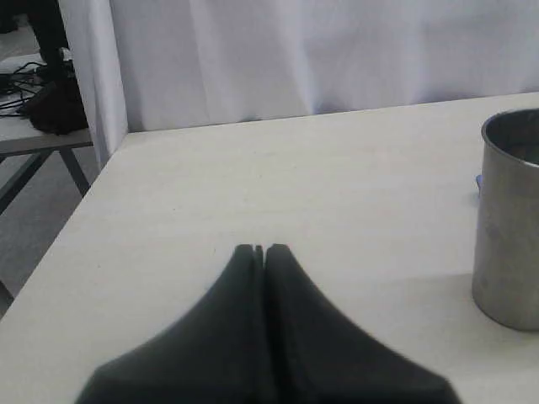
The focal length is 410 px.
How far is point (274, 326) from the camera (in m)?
0.080
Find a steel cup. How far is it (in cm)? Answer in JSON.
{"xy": [510, 227], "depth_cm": 25.9}
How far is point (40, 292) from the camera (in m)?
0.397
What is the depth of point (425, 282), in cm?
35.1
